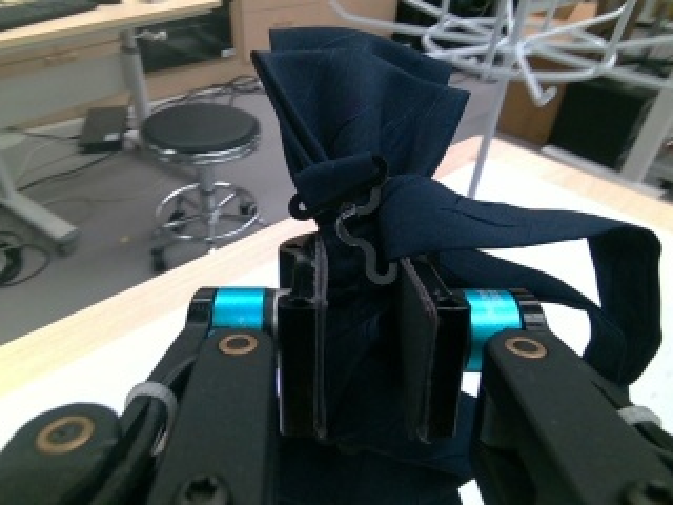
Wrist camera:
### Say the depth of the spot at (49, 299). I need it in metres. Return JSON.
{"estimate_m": 1.24}

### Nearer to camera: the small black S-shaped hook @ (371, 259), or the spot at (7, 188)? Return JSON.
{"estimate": "small black S-shaped hook @ (371, 259)"}

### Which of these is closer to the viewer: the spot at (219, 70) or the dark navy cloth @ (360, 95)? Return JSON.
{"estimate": "dark navy cloth @ (360, 95)"}

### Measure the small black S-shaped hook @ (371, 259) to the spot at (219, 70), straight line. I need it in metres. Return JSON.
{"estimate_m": 2.86}

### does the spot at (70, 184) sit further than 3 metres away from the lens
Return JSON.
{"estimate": false}

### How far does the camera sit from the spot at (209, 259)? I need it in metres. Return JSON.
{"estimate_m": 0.44}

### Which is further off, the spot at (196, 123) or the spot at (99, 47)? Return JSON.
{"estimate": "spot at (99, 47)"}

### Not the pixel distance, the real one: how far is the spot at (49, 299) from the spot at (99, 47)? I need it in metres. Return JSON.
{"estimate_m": 0.95}

